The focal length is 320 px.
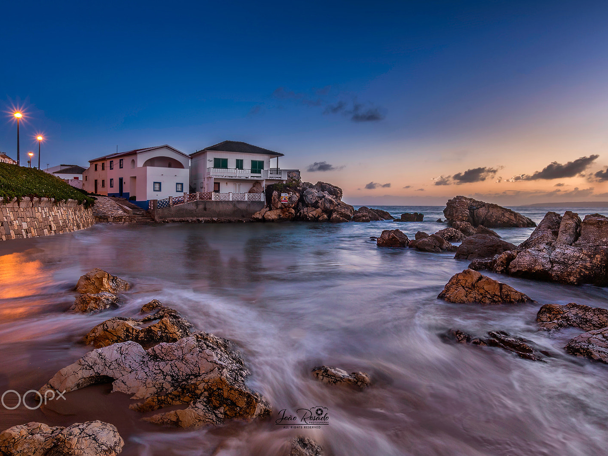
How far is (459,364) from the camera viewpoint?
4.46m

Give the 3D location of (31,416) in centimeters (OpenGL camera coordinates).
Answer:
(-214, -147, -252)

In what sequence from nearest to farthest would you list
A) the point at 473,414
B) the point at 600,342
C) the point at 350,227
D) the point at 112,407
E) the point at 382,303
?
the point at 112,407 → the point at 473,414 → the point at 600,342 → the point at 382,303 → the point at 350,227

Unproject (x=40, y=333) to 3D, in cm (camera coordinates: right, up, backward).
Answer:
(-345, -138, -420)

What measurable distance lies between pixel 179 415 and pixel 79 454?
72 centimetres

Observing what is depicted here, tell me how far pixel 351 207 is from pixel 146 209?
22899 millimetres

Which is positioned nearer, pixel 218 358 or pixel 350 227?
pixel 218 358

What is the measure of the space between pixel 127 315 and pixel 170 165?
114 feet

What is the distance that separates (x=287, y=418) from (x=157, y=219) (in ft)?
96.4

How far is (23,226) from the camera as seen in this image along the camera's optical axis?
489 inches

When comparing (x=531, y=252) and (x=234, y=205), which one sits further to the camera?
(x=234, y=205)

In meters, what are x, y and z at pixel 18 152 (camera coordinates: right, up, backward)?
(-20.19, 5.34, -22.73)

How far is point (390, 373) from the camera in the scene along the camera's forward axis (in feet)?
13.7

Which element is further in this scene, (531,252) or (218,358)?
(531,252)

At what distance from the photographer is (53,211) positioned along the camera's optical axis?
50.7 feet

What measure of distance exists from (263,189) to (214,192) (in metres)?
6.68

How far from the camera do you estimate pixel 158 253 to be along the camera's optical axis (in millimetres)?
13236

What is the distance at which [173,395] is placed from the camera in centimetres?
276

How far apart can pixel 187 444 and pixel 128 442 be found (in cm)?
43

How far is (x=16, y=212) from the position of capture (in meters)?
12.1

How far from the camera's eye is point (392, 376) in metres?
4.13

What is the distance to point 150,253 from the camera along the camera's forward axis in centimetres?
1299

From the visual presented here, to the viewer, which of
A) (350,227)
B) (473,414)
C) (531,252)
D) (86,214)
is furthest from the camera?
(350,227)
